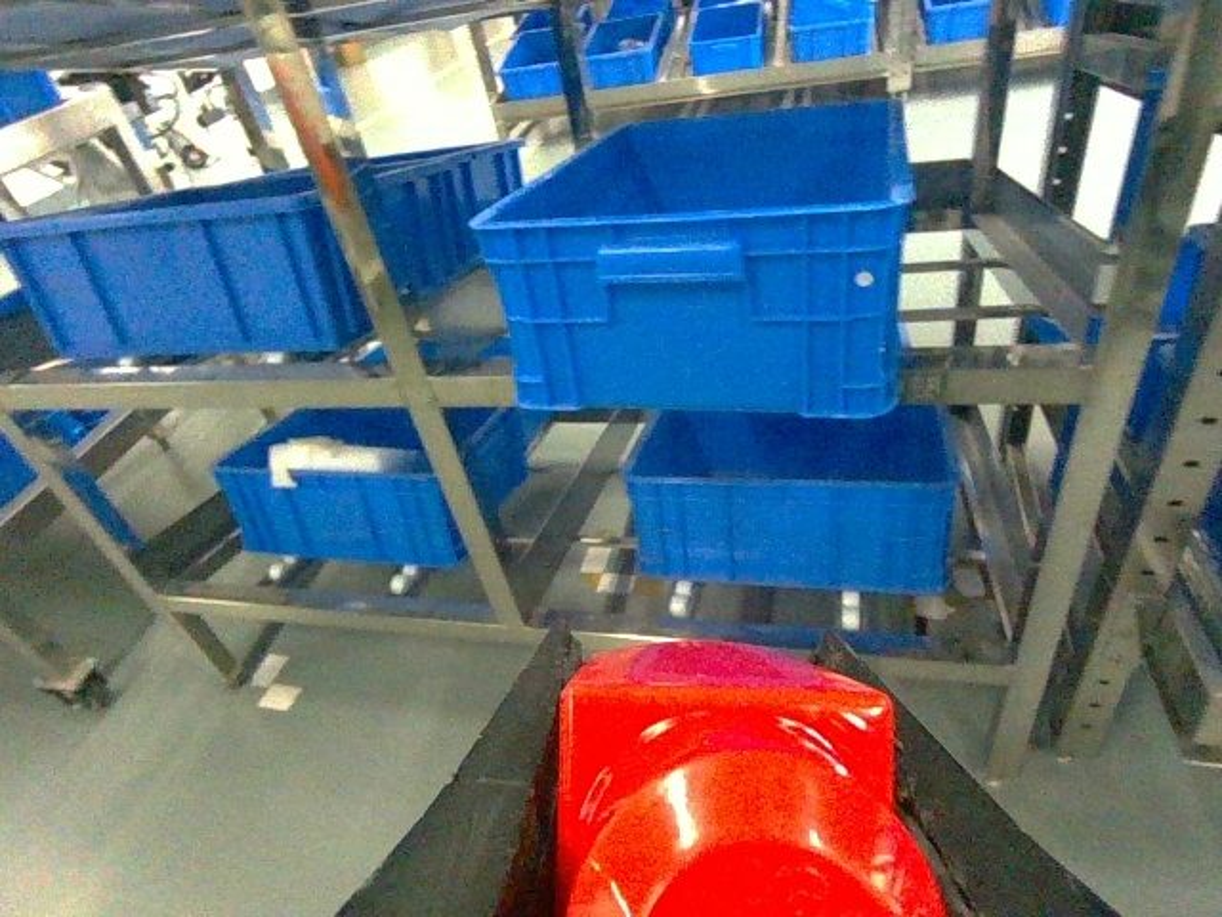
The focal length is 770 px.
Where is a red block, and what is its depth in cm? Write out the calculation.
Location: (728, 768)
Edges: (560, 779), (892, 779)
Apparent span = 892 - 560 = 332 px
Actual span ≈ 3.1 cm
Distance = focal length · actual span / apparent span = 770 · 3.1 / 332 = 7.2 cm
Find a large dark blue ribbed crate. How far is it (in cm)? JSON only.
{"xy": [392, 516], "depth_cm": 116.9}
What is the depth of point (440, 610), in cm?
112.5
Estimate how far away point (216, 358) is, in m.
0.940
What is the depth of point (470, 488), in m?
0.908
